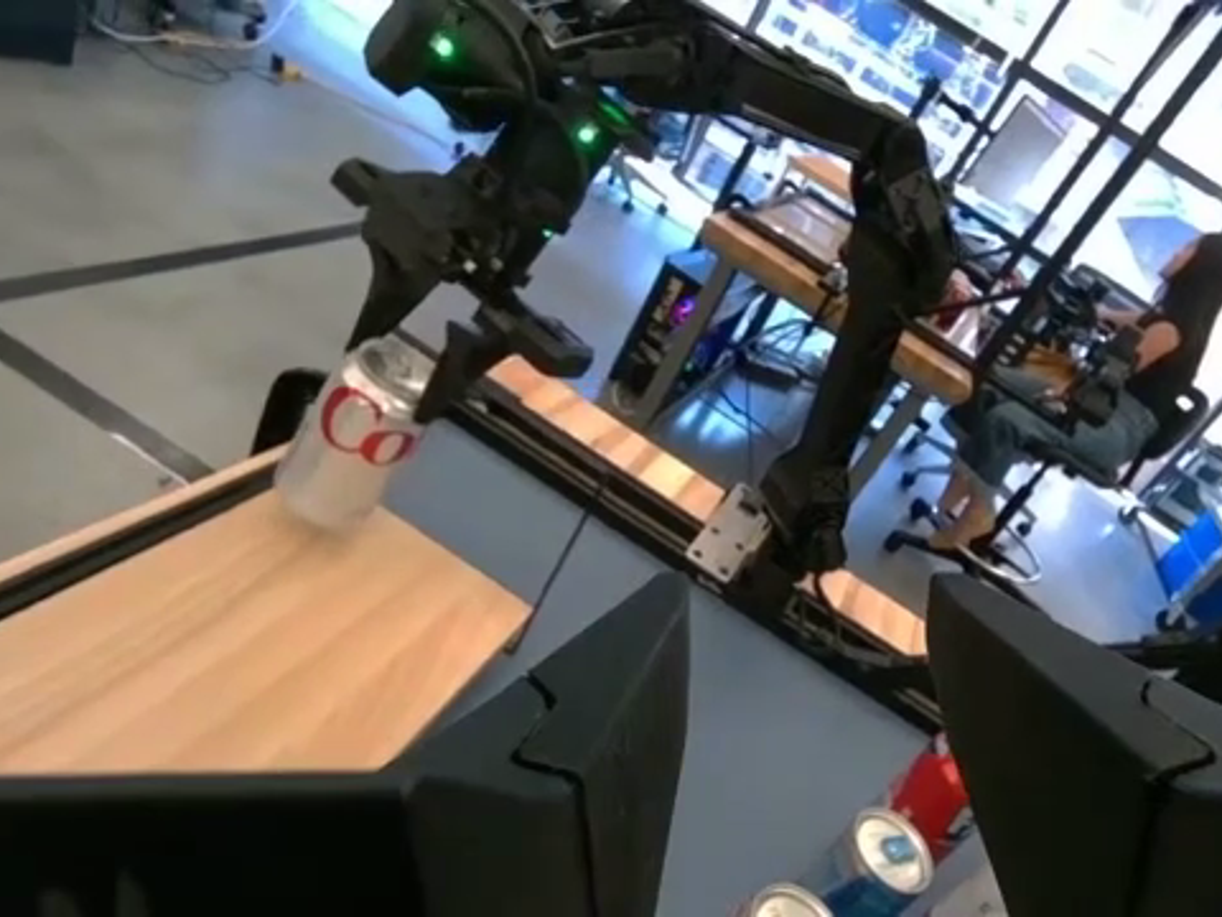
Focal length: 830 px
camera-to-can at (355,441) distance = 20.2 inches
breadth of the can at (355,441) = 2.5 inches
